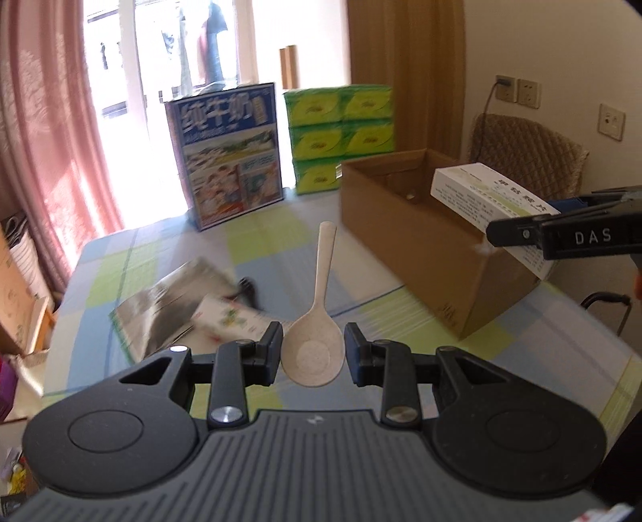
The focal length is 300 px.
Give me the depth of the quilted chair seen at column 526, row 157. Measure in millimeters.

706 millimeters

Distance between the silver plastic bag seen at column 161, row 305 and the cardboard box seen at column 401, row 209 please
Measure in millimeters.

340 millimeters

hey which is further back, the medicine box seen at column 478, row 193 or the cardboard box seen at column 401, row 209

the cardboard box

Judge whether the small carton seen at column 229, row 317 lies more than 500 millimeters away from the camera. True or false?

false

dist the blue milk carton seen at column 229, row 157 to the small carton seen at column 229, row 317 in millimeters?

360 millimeters

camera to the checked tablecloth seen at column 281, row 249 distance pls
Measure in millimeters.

530 millimeters

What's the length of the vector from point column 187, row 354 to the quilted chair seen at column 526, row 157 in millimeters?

979 millimeters

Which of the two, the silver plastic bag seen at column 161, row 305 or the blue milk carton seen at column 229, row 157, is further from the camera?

the blue milk carton

